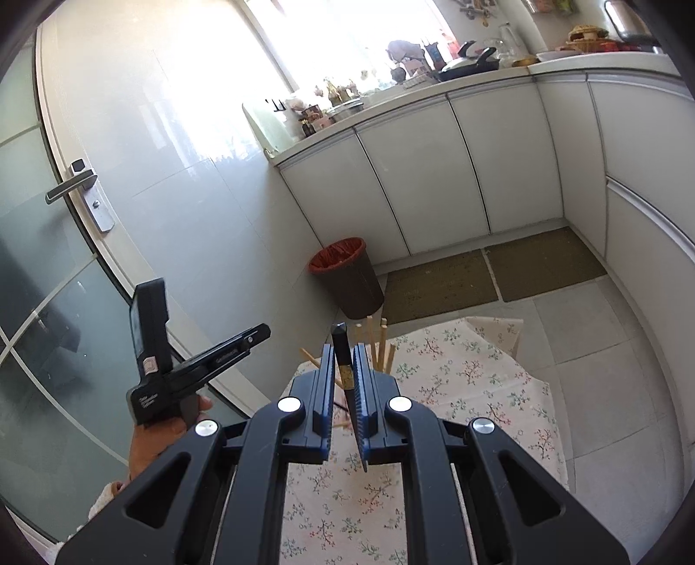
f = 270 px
**Question:** Of the surface at 279,215 and the surface at 383,500, which is a longer way from the camera?
**Answer:** The surface at 279,215

**Question:** Of the surface at 356,199 and the surface at 137,388, which is a longer way from the camera?
**Answer:** The surface at 356,199

**Question:** Of the surface at 517,158 and the surface at 426,419, which is a longer way from the camera?
**Answer:** The surface at 517,158

